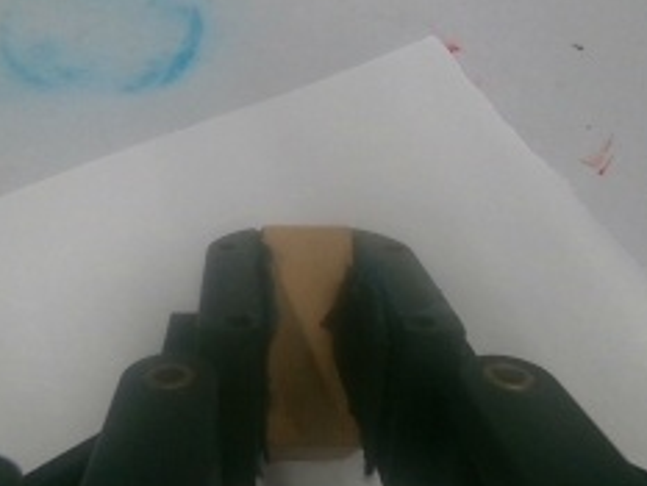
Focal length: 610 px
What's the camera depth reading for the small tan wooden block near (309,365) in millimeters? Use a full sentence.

Along the camera's viewing axis, the small tan wooden block near (309,365) is 90 millimeters out.

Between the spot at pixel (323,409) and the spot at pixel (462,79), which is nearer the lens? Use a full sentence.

Comparing the spot at pixel (462,79) with the spot at pixel (323,409), the nearer to the camera is the spot at pixel (323,409).

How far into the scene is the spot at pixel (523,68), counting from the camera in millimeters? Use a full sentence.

The spot at pixel (523,68) lies at roughly 154 millimeters from the camera.

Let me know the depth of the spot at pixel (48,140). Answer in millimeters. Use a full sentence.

The camera is separated from the spot at pixel (48,140) by 127 millimeters.

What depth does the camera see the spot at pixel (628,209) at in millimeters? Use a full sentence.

Looking through the camera, the spot at pixel (628,209) is about 139 millimeters away.

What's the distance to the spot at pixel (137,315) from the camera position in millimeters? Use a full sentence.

Relative to the camera, the spot at pixel (137,315) sits at a depth of 112 millimeters.

